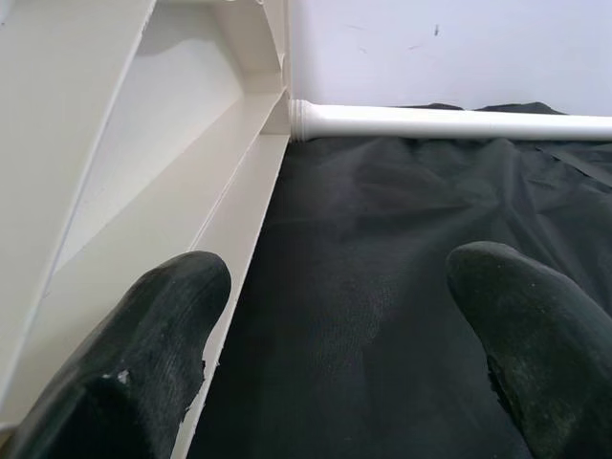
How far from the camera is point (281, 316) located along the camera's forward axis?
19.7cm

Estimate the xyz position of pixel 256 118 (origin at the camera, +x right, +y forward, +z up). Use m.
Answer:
(-0.034, 0.276, 0.077)

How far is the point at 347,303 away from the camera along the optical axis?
8.05 inches

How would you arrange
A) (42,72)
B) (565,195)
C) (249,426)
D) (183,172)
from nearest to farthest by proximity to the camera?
(42,72) → (249,426) → (183,172) → (565,195)

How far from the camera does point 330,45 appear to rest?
1.704ft

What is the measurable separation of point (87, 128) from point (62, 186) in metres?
0.013

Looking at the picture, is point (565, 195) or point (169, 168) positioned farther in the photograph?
point (565, 195)

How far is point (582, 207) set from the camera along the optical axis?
0.312m

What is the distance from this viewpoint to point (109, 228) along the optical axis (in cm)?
14.9

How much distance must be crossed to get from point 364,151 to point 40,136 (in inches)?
13.89

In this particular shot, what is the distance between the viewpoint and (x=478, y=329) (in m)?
0.088

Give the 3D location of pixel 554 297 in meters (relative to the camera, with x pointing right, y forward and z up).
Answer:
(0.044, 0.067, -0.013)

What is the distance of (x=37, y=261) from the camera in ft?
0.208

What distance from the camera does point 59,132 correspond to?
75 millimetres

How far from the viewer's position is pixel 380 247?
0.830 ft

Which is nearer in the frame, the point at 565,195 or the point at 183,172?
the point at 183,172

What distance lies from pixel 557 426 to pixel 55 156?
10.1 centimetres

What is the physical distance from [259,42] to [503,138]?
284mm

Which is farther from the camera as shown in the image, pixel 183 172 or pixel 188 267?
pixel 183 172

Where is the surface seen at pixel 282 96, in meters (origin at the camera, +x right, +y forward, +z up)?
(-0.020, 0.353, 0.118)

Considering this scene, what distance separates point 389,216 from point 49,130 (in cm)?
24.6

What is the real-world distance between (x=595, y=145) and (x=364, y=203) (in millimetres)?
313

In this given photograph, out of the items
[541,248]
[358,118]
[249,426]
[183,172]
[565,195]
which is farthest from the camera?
[358,118]
